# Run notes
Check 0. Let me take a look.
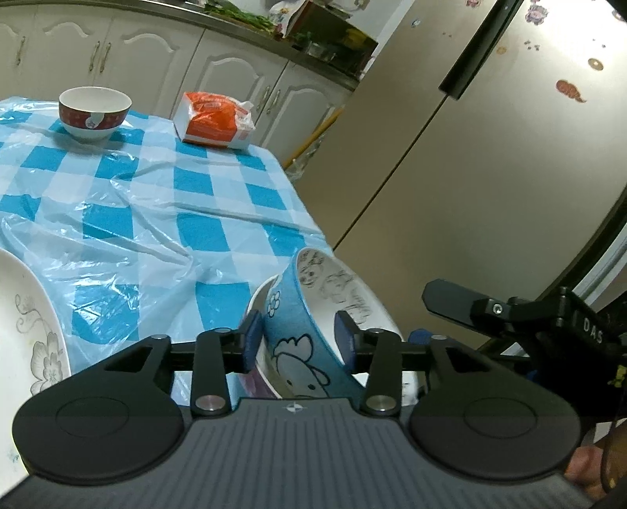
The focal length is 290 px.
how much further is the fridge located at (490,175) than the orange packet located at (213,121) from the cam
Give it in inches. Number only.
6.1
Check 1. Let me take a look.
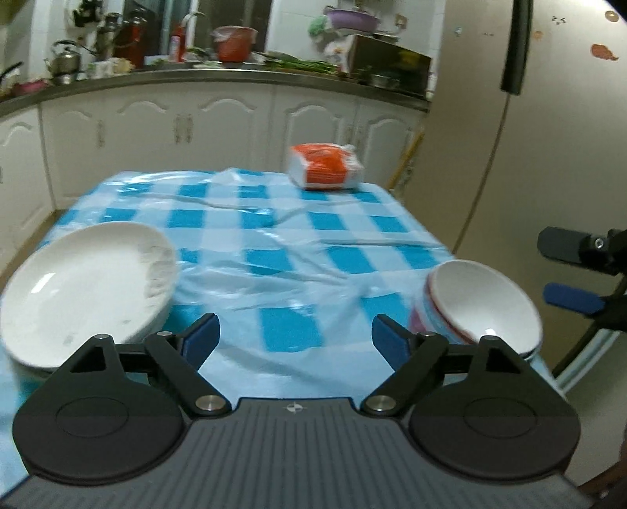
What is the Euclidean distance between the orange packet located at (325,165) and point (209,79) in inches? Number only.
29.8
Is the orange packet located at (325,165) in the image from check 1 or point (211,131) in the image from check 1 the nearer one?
orange packet located at (325,165) in the image from check 1
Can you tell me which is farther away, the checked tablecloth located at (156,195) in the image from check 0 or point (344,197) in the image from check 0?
point (344,197) in the image from check 0
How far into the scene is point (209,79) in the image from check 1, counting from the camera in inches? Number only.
35.3
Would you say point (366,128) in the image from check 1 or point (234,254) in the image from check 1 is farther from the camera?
point (366,128) in the image from check 1
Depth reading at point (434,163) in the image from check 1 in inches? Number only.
37.6
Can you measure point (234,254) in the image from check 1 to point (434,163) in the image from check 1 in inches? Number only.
36.9
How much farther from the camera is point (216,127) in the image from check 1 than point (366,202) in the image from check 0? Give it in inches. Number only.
7.8
